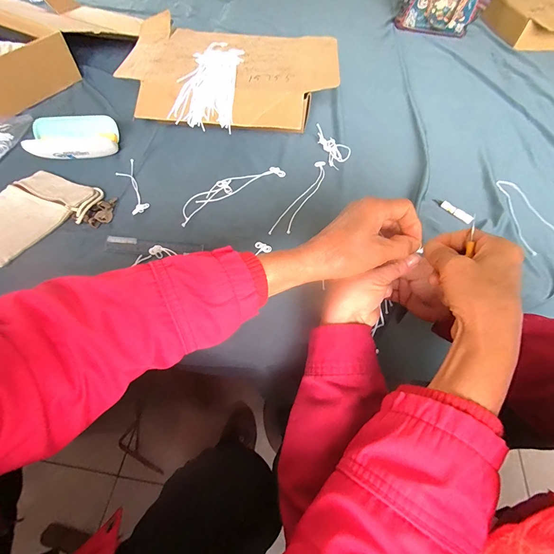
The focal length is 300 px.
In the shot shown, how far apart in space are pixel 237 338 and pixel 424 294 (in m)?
0.259

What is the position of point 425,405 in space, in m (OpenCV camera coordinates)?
(0.109, 0.094, 0.220)

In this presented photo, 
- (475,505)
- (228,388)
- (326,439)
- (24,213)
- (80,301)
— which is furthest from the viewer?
(228,388)

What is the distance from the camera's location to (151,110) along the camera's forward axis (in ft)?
1.851

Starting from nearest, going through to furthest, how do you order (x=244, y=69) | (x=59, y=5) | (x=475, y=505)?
(x=475, y=505), (x=244, y=69), (x=59, y=5)

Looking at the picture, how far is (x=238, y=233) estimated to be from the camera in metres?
0.493

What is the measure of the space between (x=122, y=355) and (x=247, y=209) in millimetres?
344

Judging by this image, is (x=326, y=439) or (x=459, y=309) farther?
(x=326, y=439)

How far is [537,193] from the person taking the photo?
2.015 ft

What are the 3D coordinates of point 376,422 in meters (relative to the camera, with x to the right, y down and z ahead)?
(0.081, 0.118, 0.242)

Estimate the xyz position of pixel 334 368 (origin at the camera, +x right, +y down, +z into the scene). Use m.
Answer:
(0.057, 0.090, 0.294)

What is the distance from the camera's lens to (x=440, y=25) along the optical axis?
0.984m

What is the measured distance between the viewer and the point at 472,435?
0.647 feet

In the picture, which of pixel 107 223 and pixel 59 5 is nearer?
pixel 107 223

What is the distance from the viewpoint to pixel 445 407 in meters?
0.212

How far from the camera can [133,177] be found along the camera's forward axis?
0.574m

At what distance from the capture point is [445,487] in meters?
0.188

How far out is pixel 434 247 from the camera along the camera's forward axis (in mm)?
305

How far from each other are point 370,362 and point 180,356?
7.43 inches

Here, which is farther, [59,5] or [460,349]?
[59,5]

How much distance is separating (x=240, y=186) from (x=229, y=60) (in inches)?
11.95

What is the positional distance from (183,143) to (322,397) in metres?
0.569

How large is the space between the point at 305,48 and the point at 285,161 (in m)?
0.304
